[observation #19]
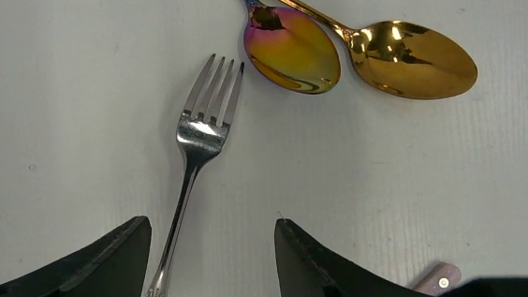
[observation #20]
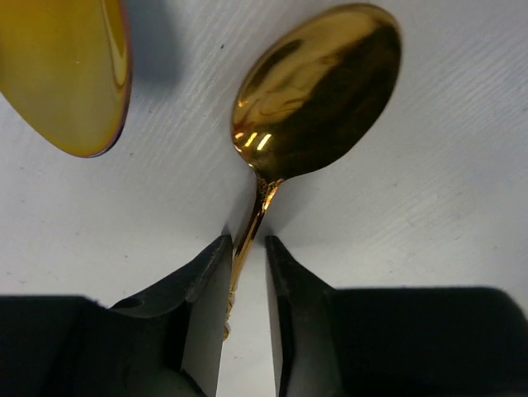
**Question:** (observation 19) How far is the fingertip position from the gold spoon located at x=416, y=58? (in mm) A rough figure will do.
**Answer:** 143

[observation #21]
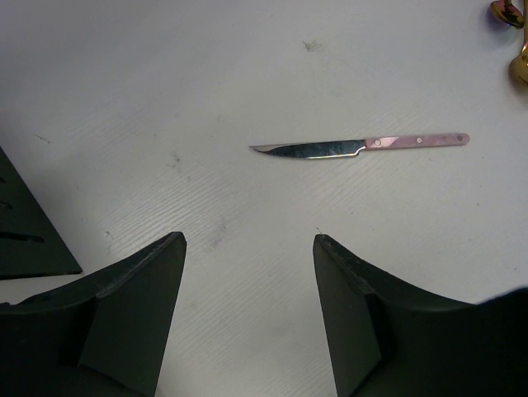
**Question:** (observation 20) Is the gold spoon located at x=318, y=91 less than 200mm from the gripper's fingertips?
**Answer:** yes

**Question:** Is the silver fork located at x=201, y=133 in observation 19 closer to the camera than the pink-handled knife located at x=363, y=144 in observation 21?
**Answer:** yes

